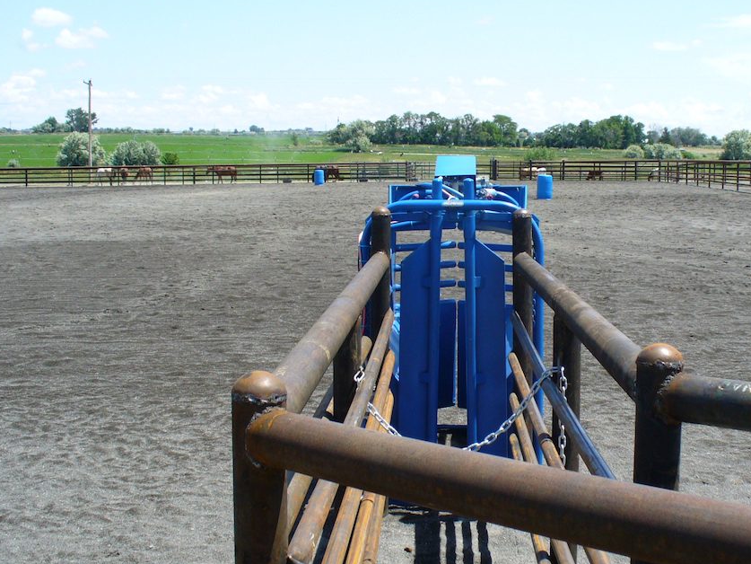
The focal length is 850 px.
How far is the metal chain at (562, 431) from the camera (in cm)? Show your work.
Opposite edges: (560, 365), (564, 463)
Actual size ≈ 35.7 cm
Size in pixels = √((564 − 560)² + (463 − 365)²) = 98 px
Distance = focal length × actual size ÷ size in pixels = 850 × 35.7 ÷ 98 = 309.6 cm
